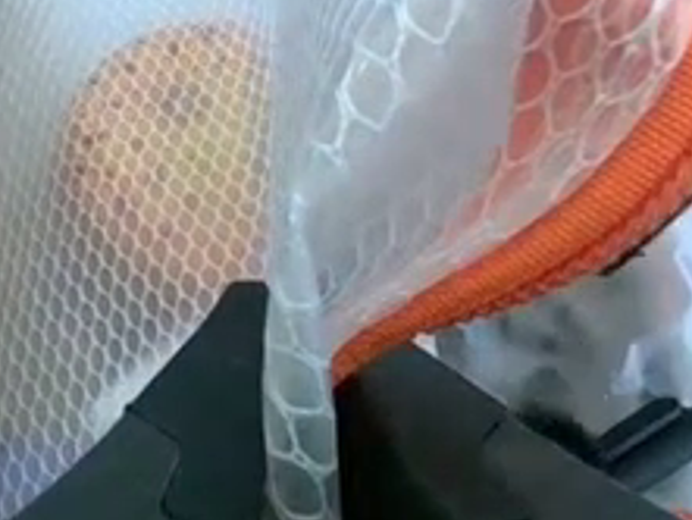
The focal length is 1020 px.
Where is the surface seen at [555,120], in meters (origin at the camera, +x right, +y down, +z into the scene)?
(0.015, -0.010, 0.078)

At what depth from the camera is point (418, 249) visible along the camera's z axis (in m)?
0.081

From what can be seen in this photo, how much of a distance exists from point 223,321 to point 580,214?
0.111 feet

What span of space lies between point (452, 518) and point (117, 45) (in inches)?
6.73

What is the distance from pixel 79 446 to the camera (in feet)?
0.567

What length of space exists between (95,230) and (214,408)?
12.2cm

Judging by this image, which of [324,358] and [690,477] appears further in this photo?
[690,477]

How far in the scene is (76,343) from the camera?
0.182 metres

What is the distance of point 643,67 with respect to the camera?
3.02 inches

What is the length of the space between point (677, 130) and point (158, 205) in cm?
13.1

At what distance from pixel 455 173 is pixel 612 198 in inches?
0.45

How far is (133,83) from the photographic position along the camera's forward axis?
8.18 inches

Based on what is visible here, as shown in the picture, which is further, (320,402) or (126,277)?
(126,277)

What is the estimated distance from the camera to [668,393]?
0.215 metres

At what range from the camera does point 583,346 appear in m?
0.214

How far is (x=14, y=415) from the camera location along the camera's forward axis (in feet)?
0.573

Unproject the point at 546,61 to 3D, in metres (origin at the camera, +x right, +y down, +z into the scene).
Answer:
(0.014, -0.015, 0.077)

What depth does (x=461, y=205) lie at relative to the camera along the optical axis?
8.1 cm

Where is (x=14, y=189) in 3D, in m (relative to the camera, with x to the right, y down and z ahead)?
(-0.066, -0.014, 0.194)
